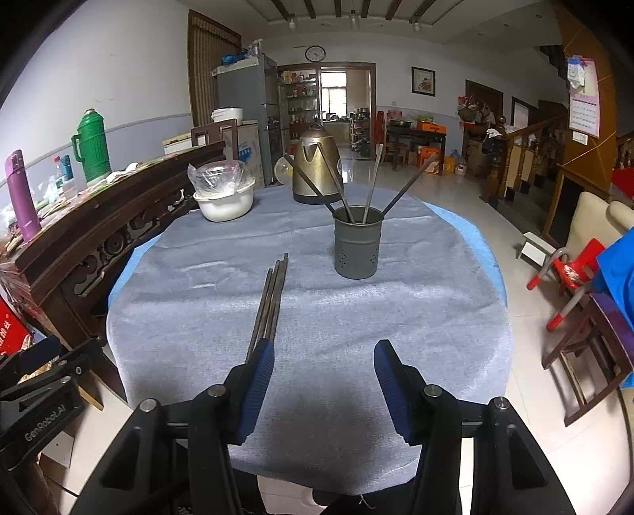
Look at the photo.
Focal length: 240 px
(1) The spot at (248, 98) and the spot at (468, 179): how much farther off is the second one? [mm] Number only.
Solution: 1208
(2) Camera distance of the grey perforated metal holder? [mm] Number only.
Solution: 358
